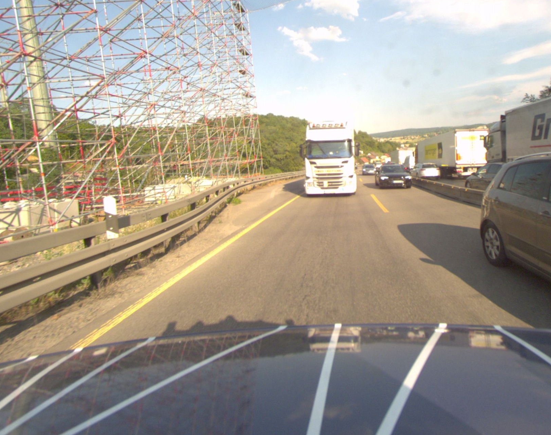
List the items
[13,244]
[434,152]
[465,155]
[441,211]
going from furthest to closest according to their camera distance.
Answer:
[434,152] → [465,155] → [441,211] → [13,244]

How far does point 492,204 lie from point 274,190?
1772 cm

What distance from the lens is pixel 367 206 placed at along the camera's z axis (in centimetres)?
1150

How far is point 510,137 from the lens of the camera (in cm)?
1328

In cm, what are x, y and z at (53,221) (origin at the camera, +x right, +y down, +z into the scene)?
(-594, 1, 1013)

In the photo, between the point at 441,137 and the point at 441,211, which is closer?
the point at 441,211

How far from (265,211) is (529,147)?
40.0 feet

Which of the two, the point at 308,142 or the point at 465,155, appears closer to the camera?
the point at 308,142

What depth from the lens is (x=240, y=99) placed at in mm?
29793

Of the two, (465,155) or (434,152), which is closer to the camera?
(465,155)

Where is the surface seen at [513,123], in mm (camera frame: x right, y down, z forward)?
(11744, -4485, 12934)

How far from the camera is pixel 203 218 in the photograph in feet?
27.1

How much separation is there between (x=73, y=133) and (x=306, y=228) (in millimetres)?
13719

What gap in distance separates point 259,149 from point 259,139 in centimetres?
134

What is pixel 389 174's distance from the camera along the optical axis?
59.6 feet

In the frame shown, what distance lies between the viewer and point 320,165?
14.0 m

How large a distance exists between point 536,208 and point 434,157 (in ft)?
91.0

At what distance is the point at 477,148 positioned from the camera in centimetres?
2058

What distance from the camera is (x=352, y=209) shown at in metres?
11.1

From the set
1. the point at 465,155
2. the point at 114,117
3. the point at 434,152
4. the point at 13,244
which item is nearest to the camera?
the point at 13,244

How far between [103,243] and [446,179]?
25.9 meters

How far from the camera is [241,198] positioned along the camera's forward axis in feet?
55.6

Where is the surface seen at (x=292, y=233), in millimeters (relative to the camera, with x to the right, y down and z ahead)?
(471, 389, 7924)
